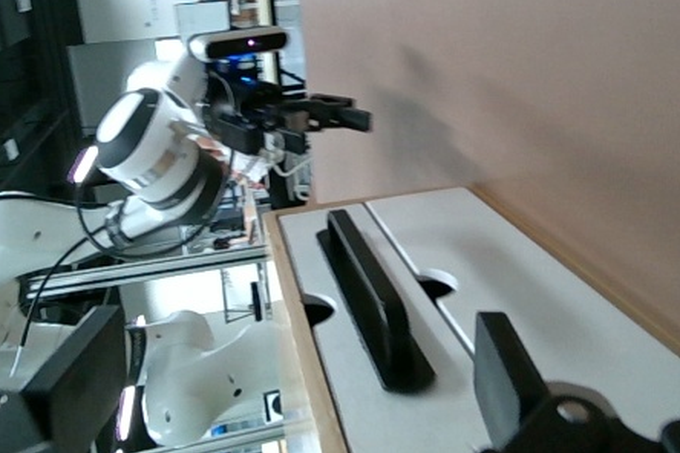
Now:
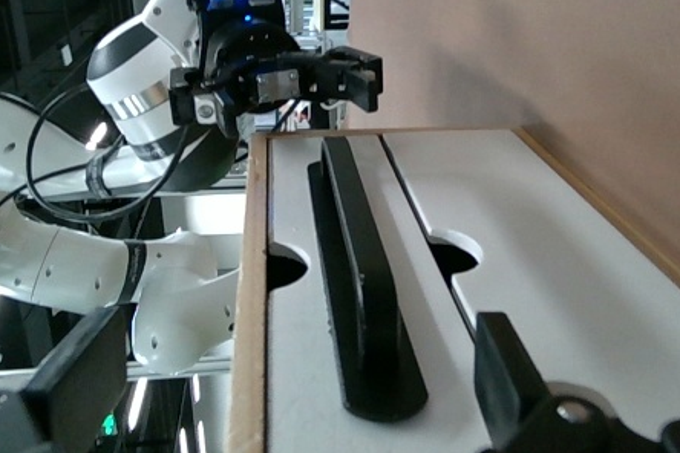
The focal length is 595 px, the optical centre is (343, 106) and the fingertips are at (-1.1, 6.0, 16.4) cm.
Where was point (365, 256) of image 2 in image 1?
[382, 289]
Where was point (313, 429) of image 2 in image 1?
[366, 404]
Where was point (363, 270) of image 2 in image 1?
[383, 299]
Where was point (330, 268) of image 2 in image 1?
[352, 306]
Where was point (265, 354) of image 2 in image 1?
[322, 366]
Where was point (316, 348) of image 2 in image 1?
[355, 358]
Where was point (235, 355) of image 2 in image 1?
[302, 369]
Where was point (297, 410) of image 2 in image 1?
[353, 395]
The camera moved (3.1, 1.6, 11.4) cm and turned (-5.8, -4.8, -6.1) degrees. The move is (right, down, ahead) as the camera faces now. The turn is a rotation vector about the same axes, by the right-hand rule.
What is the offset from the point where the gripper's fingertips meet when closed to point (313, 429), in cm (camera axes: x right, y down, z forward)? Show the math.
Match in image 1: (366, 404)
Lens distortion: small
Without the rotation = (366, 404) rotated by (5.8, 4.8, 6.1) degrees = (386, 337)
Parallax in y = 337 − 429 = -92 px
Pixels from centre = 337 − 106 = 231 px
Depth = (focal length × move down − pixels from centre × move ahead) ÷ parallax = (595 × 1.6 − 231 × 11.4) ÷ (-92) = (952 − 2633.4) ÷ (-92) = -1681.4 ÷ (-92) = 18.3 cm
Right of the camera = (x − centre x) × depth ÷ focal length = (313 − 343) × 18.3 ÷ 595 = -0.9 cm
Down from the camera = (y − centre y) × depth ÷ focal length = (429 − 106) × 18.3 ÷ 595 = 9.9 cm
Offset = (right, down, depth) − fingertips = (-0.9, 9.9, 18.3) − (-1.1, 6.0, 16.4) = (0.2, 3.9, 1.9) cm
Between the fingers? no
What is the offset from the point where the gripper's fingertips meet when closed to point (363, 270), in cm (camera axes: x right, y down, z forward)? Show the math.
Match in image 1: (383, 299)
Lens distortion: small
Without the rotation = (383, 299) rotated by (5.8, 4.8, 6.1) degrees = (414, 241)
Parallax in x = 414 − 363 = 51 px
Pixels from centre = 414 − 343 = 71 px
Depth = (focal length × move right − pixels from centre × move ahead) ÷ parallax = (595 × 3.1 − 71 × 11.4) ÷ 51 = (1844.5 − 809.4) ÷ 51 = 1035.1 ÷ 51 = 20.3 cm
Right of the camera = (x − centre x) × depth ÷ focal length = (363 − 343) × 20.3 ÷ 595 = 0.7 cm
Down from the camera = (y − centre y) × depth ÷ focal length = (270 − 106) × 20.3 ÷ 595 = 5.6 cm
Offset = (right, down, depth) − fingertips = (0.7, 5.6, 20.3) − (-1.1, 6.0, 16.4) = (1.8, -0.4, 3.9) cm
Between the fingers? no
